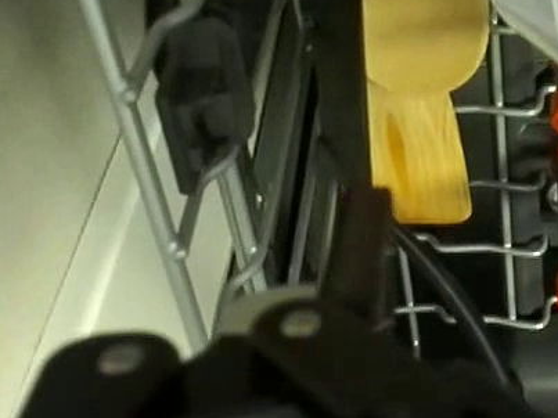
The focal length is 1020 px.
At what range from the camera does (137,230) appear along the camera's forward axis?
0.577 m

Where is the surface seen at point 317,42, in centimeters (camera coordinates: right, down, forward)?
(1.5, -6.5, 39.7)

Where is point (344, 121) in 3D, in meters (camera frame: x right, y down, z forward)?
(0.025, -0.034, 0.395)

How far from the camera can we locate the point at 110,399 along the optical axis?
107 mm

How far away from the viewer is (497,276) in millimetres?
493

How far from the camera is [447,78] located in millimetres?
406

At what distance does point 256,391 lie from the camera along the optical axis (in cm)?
11.7

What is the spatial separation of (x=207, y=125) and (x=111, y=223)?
0.303 metres

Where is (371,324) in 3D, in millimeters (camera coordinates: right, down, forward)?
(11, 13, 119)

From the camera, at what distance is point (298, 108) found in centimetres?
40.5

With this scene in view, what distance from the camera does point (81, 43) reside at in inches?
20.89

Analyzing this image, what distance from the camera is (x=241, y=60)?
0.274m

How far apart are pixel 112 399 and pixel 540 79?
0.352m

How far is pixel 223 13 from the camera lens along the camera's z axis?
10.75 inches

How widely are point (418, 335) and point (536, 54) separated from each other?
175 mm

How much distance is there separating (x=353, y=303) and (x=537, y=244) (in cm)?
36.1
